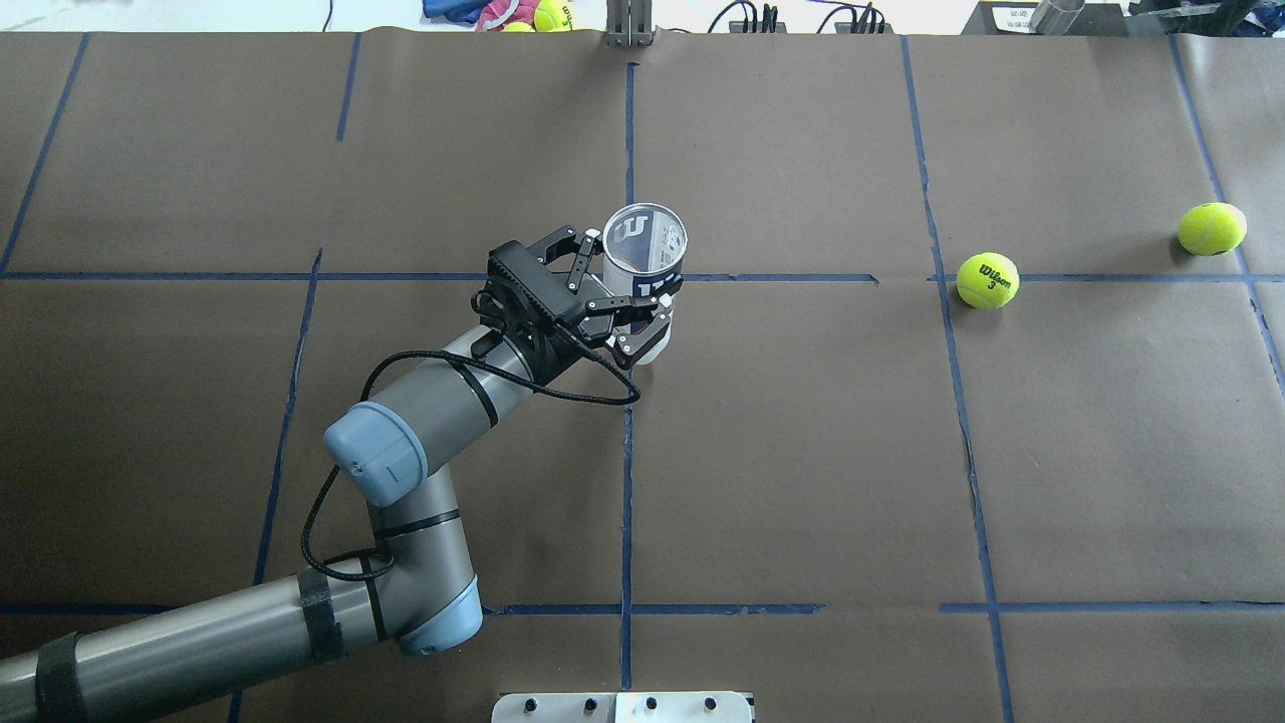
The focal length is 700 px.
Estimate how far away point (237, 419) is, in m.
0.826
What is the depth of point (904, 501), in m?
0.798
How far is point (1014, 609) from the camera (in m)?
0.760
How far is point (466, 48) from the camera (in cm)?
102.5
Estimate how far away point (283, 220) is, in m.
0.928
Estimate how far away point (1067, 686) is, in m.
0.734
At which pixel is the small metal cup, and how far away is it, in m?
(1048, 13), 1.076 m
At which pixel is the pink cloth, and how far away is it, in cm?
(491, 12), 116.6 cm
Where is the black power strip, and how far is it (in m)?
(739, 18), 1.145 m
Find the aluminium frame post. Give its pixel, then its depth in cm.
(628, 22), 99.1 cm
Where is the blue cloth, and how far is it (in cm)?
(468, 11), 117.3 cm
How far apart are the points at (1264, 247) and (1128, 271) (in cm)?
19.4
